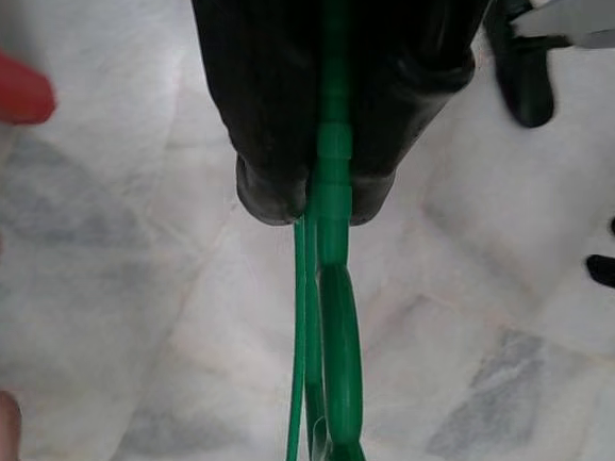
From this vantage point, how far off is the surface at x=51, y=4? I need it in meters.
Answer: 0.571 m.
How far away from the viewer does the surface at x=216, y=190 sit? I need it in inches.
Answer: 23.8 in.
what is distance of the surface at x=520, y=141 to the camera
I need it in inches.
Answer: 24.2 in.
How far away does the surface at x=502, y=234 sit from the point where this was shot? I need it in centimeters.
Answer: 62.9 cm.
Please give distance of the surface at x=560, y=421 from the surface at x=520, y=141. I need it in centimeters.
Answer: 45.9 cm.
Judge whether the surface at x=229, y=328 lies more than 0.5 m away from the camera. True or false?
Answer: True.
